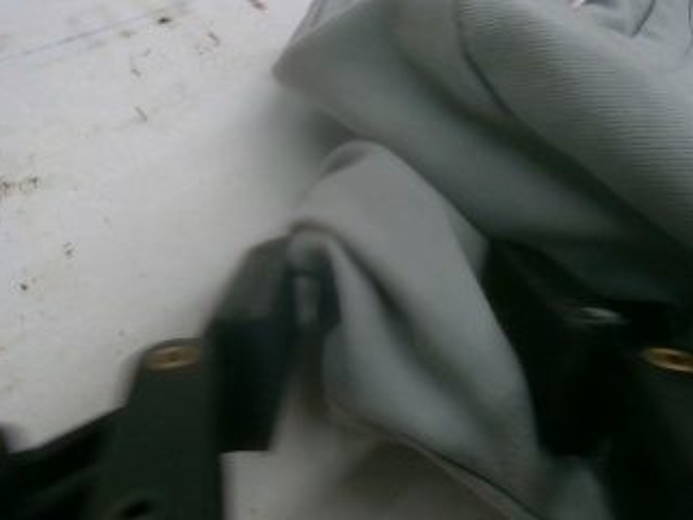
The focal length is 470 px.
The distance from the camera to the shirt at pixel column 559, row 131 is 3.1 in.
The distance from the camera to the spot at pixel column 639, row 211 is 3.2 in.
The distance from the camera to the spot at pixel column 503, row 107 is 3.3 in.
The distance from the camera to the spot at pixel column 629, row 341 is 2.7 in.
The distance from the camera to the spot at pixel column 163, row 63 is 5.5 in.
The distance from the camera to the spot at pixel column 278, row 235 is 4.7 in.
